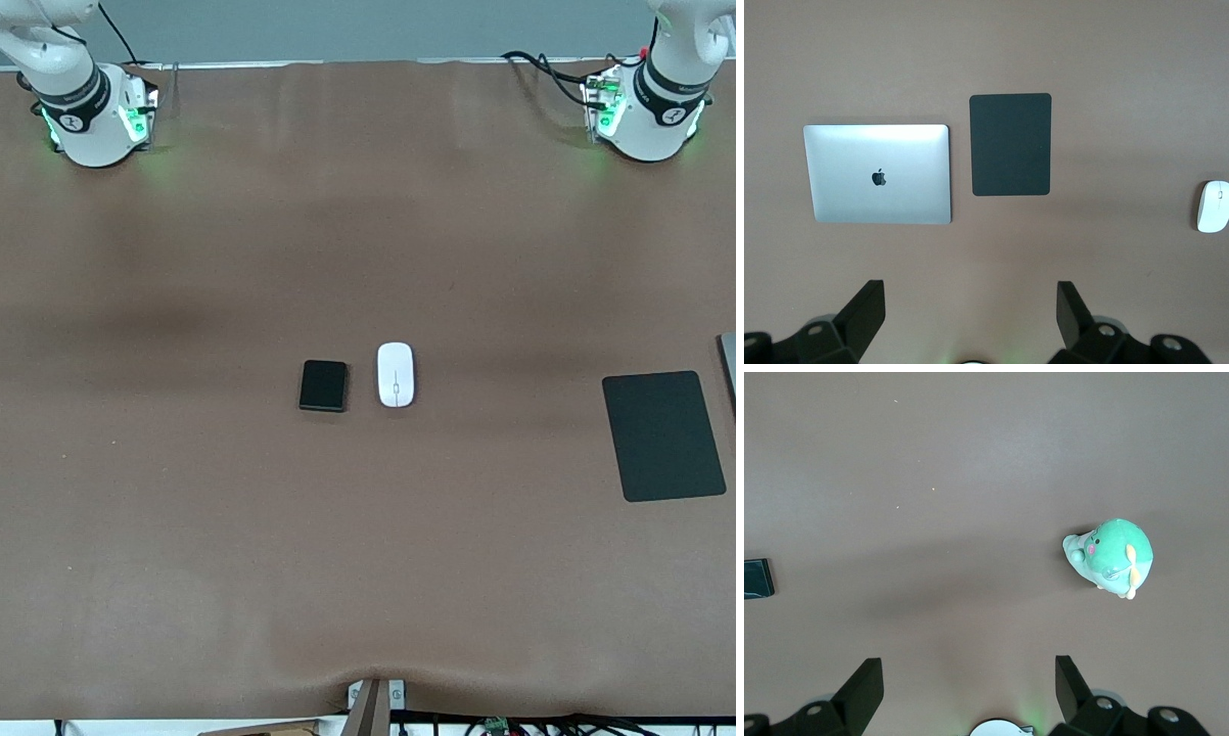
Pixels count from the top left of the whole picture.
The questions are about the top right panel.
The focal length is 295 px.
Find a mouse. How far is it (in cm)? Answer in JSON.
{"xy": [1213, 205], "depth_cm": 59.7}
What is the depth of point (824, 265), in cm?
67.6
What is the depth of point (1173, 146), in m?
0.598
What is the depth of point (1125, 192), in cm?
62.1
